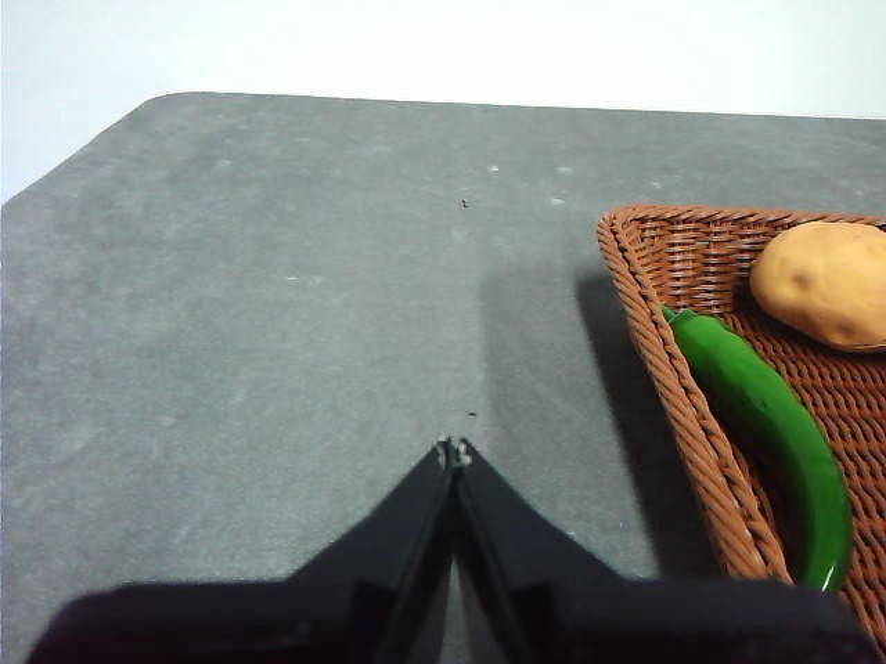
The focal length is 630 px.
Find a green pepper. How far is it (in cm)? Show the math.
Pixel: (775, 429)
Edges: (715, 318), (845, 578)
Apparent size = sqrt((845 - 715)**2 + (578 - 318)**2) = 291 px
Physical size ~ 12.5 cm
Distance from the camera = focal length * physical size / apparent size = 630 * 12.5 / 291 = 27.1 cm
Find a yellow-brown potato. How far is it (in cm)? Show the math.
Pixel: (825, 281)
Edges: (817, 222), (817, 340)
Apparent size = 340 - 222 = 118 px
Physical size ~ 6.2 cm
Distance from the camera = focal length * physical size / apparent size = 630 * 6.2 / 118 = 33.1 cm
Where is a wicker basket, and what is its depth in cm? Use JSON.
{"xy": [651, 298], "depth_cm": 28.1}
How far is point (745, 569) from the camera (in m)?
0.18
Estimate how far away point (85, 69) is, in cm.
69.2
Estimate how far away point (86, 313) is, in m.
0.36
